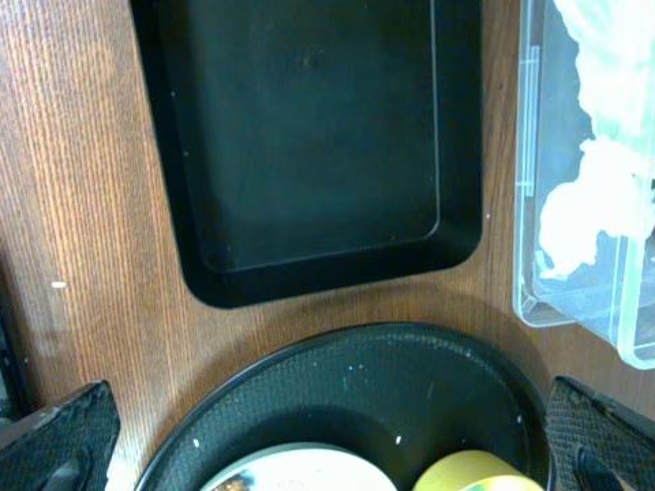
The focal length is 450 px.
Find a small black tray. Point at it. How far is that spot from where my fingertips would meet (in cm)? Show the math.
Where the fingertips would meet: at (332, 403), depth: about 9.5 cm
Small black tray: at (314, 93), depth: about 27.9 cm
Ahead = object depth - fingertip depth = 27.9 - 9.5 = 18.4 cm
Right of the fingertips: about -1.3 cm
Down from the fingertips: about -13.1 cm
Distance = sqrt(ahead^2 + right^2 + down^2) = sqrt(18.4^2 + (-1.3)^2 + (-13.1)^2) = 22.6 cm
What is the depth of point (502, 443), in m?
0.395
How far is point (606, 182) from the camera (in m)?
0.333
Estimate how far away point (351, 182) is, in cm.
30.0
